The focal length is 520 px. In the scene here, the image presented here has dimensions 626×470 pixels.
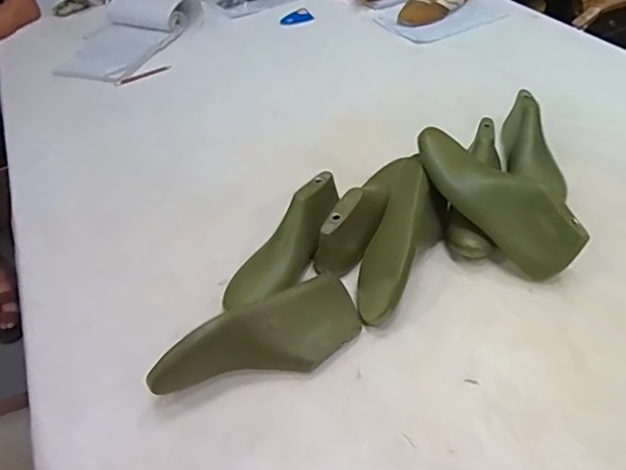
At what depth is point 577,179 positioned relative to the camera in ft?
3.039

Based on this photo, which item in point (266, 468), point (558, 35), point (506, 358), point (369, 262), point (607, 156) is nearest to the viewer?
point (266, 468)

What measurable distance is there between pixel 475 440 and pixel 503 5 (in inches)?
47.89

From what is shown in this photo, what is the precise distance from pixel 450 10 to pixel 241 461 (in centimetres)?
128.1

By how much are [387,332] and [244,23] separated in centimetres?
111.5

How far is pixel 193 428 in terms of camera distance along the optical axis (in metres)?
0.627

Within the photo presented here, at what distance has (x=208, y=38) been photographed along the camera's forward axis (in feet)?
4.739

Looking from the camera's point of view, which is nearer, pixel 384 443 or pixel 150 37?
pixel 384 443

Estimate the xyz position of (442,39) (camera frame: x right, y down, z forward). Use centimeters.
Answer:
(33.5, -50.4, 134.1)

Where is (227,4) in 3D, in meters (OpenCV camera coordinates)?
(-0.258, -0.695, 1.567)

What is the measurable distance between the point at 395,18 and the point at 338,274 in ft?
3.149

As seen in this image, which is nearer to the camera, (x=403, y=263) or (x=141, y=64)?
(x=403, y=263)

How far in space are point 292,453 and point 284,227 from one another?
1.052 ft

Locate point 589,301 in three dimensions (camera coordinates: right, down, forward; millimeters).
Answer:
(370, 89, 695)

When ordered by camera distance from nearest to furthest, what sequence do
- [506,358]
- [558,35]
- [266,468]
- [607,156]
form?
1. [266,468]
2. [506,358]
3. [607,156]
4. [558,35]

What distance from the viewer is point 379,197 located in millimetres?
778

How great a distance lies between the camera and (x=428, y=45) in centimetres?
133.4

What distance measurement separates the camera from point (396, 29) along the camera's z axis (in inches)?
54.93

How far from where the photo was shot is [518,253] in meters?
0.737

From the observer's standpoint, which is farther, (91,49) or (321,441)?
(91,49)

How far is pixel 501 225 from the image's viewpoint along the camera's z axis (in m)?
0.734

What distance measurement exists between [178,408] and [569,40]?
3.852 feet

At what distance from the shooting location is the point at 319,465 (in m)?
0.587
